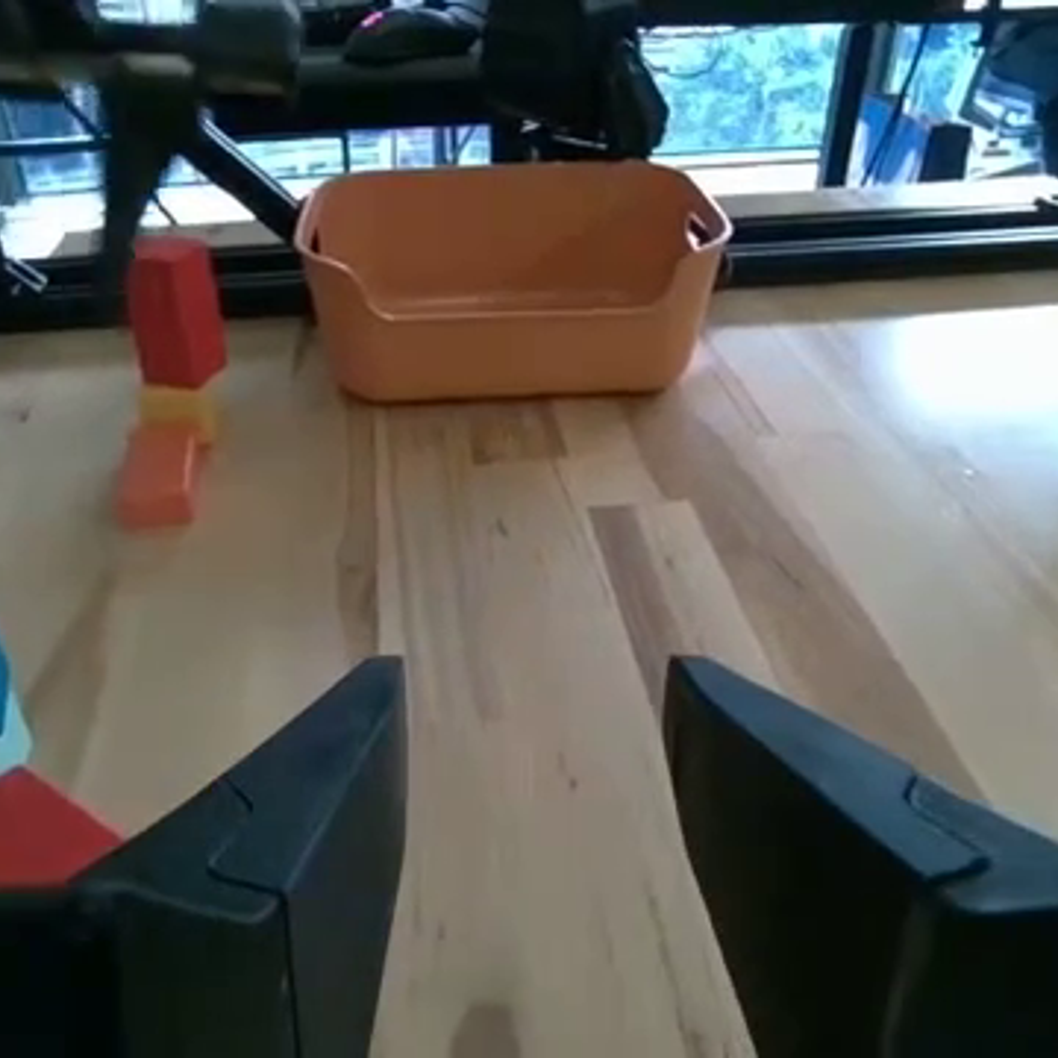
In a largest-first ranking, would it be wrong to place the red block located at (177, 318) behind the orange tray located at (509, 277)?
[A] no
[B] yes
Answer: [A]
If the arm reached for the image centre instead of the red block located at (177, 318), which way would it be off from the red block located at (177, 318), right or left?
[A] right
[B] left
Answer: [A]
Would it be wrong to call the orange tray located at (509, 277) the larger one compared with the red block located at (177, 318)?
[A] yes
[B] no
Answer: [B]
